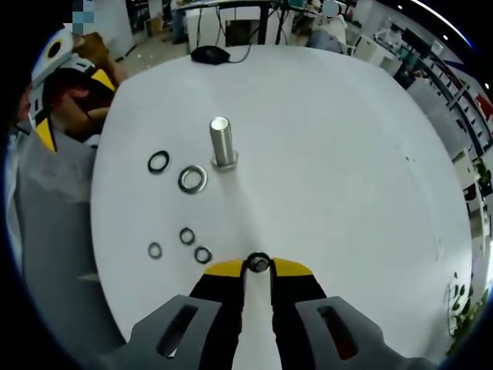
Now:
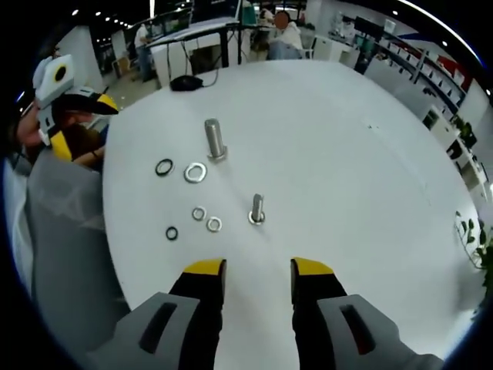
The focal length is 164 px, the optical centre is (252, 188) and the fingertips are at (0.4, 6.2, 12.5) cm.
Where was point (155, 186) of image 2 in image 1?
[145, 186]
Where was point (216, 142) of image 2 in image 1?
[223, 148]
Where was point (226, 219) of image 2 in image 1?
[219, 248]
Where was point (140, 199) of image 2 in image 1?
[127, 197]
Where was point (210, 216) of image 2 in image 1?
[200, 241]
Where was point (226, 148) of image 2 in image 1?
[236, 155]
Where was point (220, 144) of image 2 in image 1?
[229, 151]
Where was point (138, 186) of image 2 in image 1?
[127, 180]
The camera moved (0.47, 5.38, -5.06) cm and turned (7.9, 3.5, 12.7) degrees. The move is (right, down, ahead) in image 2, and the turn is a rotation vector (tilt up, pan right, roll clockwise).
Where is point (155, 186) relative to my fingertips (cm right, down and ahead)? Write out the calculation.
In image 1: (145, 186)
Lens distortion: significant, but it mostly cancels in the depth
Without the rotation = (145, 186) rotated by (-7.9, -3.5, -12.7) degrees = (133, 235)
Disparity in y = 235 - 186 = 49 px
Pixels from centre = 235 - 188 = 47 px
Depth = (focal length * move down - pixels from centre * move ahead) / disparity = (164 * 5.38 - 47 * (-5.06)) / 49 = (882.32 - (-237.82)) / 49 = 1120.14 / 49 = 22.9 cm
Right of the camera: about -15.4 cm
Down from the camera: about -0.2 cm
From the fingertips = (right, down, depth) - fingertips = (-15.4, -0.2, 22.9) - (0.4, 6.2, 12.5) = (-15.8, -6.4, 10.4) cm
Between the fingers? no
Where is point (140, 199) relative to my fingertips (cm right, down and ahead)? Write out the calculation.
In image 1: (127, 197)
Lens distortion: too large to triangulate
Depth: about 20.8 cm
Right of the camera: about -17.1 cm
Down from the camera: about 1.7 cm
From the fingertips = (right, down, depth) - fingertips = (-17.1, 1.7, 20.8) - (0.4, 6.2, 12.5) = (-17.5, -4.5, 8.3) cm
Between the fingers? no
